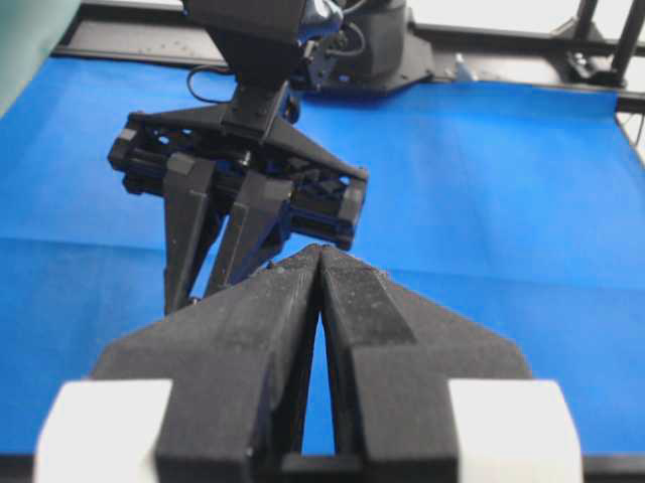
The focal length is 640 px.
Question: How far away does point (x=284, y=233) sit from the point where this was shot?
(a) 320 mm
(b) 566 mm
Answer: (a) 320 mm

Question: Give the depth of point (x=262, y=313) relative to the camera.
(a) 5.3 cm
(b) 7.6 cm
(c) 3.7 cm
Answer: (b) 7.6 cm

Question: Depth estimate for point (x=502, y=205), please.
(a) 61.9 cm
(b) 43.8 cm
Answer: (a) 61.9 cm

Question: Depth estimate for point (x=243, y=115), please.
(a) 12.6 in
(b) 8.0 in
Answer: (a) 12.6 in

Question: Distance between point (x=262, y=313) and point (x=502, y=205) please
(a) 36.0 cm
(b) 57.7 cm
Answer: (b) 57.7 cm

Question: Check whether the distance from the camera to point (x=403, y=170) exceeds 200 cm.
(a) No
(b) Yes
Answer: (a) No

